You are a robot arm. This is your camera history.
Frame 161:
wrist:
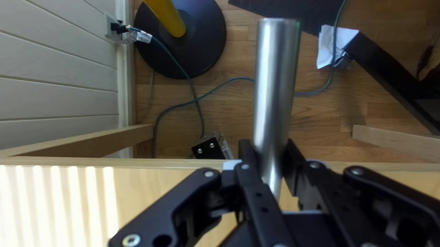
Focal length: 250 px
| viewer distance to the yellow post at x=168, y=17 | 0.724 m |
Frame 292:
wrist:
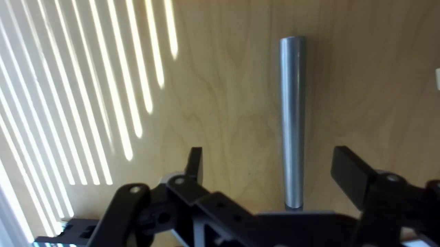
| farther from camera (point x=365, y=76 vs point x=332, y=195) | point x=332, y=195 |
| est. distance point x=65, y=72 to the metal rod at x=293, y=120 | 0.239 m |
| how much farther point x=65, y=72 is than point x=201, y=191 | 0.161 m |
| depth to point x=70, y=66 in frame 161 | 0.660 m |
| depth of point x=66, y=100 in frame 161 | 0.648 m |
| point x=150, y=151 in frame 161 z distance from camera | 1.008 m |
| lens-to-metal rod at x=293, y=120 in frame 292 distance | 0.225 m |
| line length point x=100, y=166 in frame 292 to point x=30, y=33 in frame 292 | 0.160 m |
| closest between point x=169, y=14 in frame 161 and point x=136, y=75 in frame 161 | point x=169, y=14 in frame 161 |
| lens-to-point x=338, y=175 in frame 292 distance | 0.155 m |
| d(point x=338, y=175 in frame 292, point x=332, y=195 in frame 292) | 0.123 m |
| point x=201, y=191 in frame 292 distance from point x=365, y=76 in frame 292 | 0.185 m |
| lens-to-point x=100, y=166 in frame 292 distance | 0.307 m |
